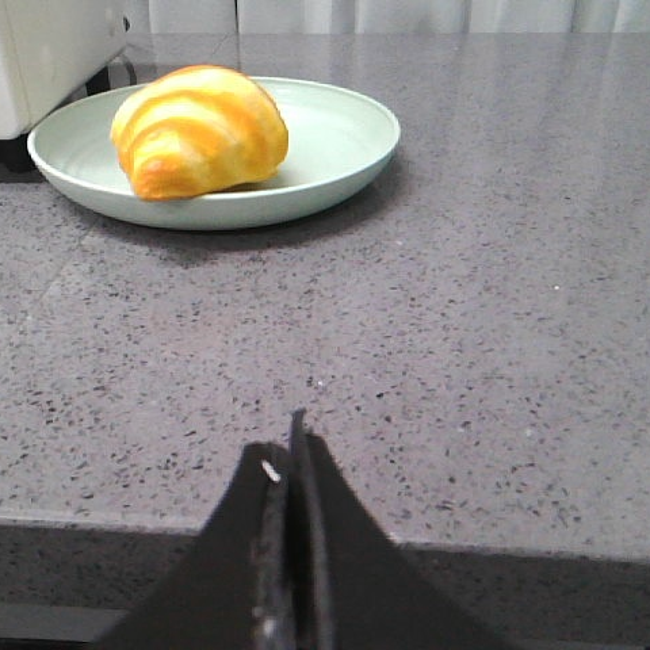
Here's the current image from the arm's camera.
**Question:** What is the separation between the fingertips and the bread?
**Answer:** Approximately 19.5 cm.

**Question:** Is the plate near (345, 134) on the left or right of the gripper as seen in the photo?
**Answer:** right

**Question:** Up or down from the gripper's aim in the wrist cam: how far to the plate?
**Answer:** Should be 2.9 cm up.

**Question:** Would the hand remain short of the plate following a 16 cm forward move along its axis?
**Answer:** yes

